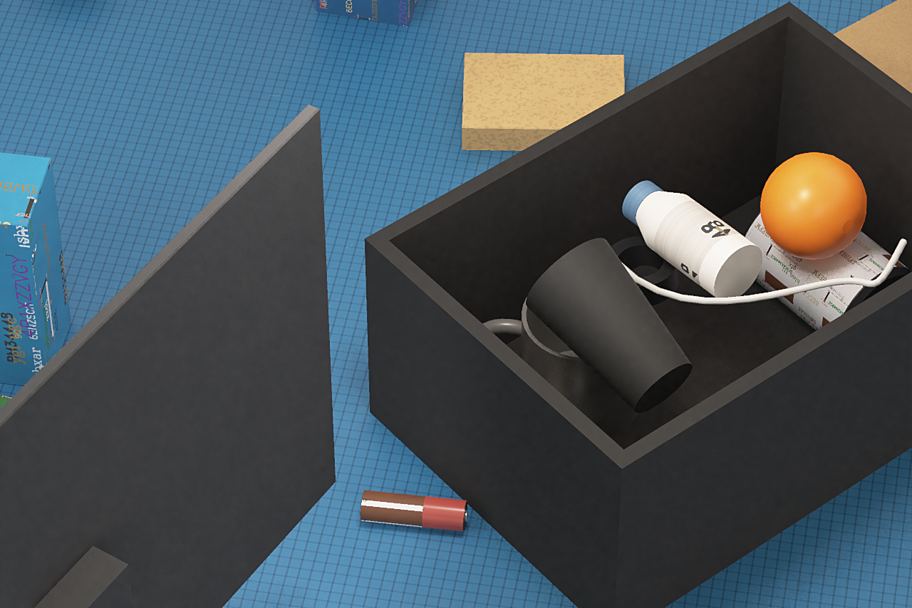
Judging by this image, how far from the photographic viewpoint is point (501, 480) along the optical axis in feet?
7.361

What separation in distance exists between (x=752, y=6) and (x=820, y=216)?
0.394 m

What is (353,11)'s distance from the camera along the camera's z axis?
264.6 cm

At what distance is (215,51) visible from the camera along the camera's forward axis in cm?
262.5

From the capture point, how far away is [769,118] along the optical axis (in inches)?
96.67

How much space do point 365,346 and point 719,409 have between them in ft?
1.173

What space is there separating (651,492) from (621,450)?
0.046m

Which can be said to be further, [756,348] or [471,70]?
[471,70]

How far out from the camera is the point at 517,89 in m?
2.558

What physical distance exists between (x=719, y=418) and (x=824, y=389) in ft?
0.333

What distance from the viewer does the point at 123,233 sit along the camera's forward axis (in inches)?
97.86

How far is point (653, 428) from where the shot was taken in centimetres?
234.6

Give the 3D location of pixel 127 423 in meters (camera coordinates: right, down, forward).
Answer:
(-0.183, 0.067, 1.892)

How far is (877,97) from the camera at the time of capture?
2.352 m

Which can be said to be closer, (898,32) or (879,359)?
(879,359)

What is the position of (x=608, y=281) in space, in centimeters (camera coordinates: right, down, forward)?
(10.1, -1.5, 224.2)

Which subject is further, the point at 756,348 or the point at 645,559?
the point at 756,348

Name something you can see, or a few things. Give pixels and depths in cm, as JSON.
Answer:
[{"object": "battery", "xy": [414, 510], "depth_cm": 227.4}]
